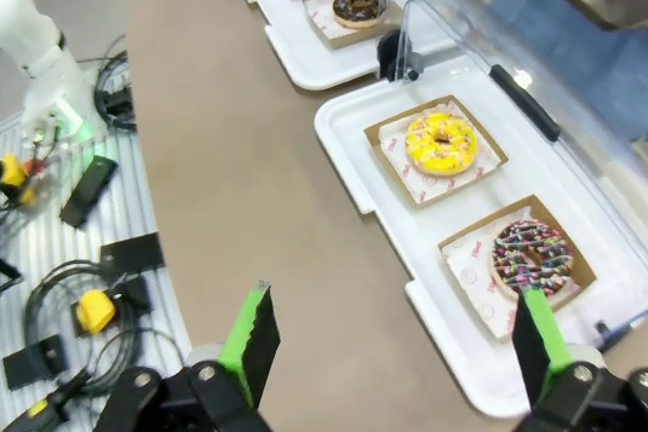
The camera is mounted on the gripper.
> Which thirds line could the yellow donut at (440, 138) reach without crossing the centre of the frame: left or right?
right
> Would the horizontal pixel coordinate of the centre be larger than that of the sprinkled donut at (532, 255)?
no
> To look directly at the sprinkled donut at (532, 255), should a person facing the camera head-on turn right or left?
left
